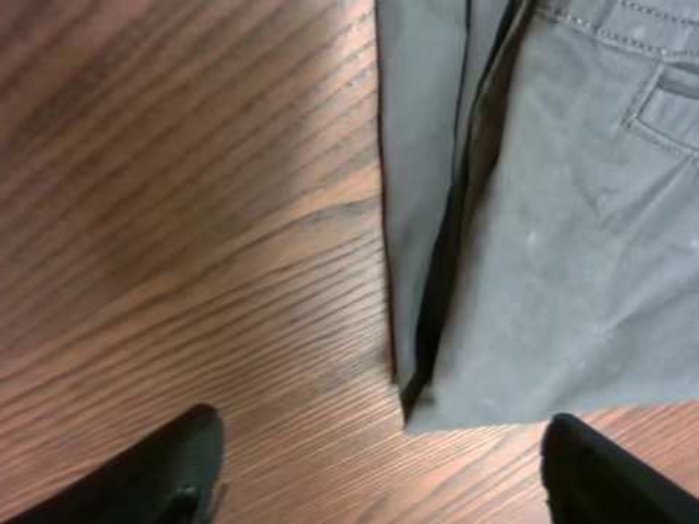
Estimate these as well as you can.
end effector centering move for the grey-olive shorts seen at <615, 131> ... 0.09 metres to the right; 0.04 metres up.
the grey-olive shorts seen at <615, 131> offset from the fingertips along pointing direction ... 0.11 metres.
